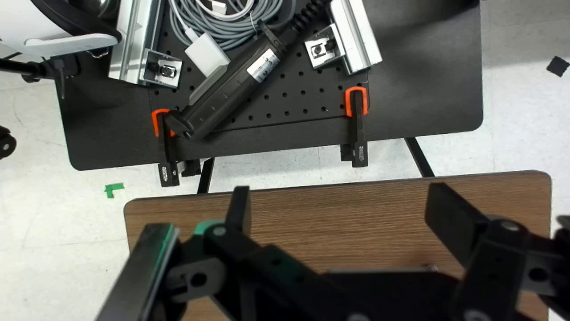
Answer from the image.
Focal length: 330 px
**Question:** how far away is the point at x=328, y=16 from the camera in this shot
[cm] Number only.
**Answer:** 43.1

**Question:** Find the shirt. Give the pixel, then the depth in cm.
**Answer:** No shirt in view.

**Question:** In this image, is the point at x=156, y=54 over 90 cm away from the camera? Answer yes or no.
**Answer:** No.

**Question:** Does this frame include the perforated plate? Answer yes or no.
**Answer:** Yes.

